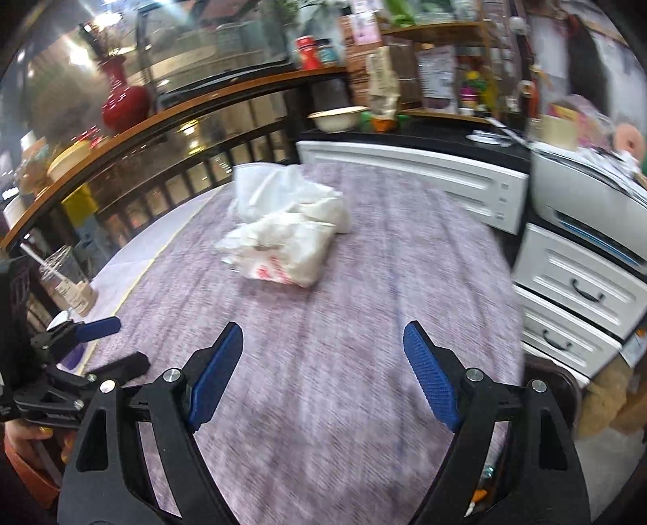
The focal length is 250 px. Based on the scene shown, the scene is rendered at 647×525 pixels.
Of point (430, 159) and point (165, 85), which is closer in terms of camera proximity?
point (430, 159)

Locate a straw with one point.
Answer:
(65, 279)

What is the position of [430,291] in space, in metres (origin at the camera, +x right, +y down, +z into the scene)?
(0.100, 0.028, 0.220)

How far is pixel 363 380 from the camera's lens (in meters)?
0.17

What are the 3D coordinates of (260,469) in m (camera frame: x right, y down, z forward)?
(-0.045, 0.145, 0.124)

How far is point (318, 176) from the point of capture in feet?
1.69

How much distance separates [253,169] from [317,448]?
12.19 inches

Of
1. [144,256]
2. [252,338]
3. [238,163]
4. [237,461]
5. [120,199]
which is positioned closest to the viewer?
[237,461]

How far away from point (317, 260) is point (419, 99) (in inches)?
30.87

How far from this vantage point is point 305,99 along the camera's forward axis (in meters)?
1.20

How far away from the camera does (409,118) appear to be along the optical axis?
0.72 m

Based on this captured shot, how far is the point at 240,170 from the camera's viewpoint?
0.29m

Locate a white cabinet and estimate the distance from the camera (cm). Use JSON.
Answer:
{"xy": [445, 175], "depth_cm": 52.0}

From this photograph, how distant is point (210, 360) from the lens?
3.20 inches

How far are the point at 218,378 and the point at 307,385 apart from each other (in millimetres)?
109

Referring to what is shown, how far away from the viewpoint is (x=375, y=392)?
0.16 meters

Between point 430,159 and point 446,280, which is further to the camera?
point 430,159

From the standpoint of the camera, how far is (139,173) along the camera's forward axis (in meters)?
1.01

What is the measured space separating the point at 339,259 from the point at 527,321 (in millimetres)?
606
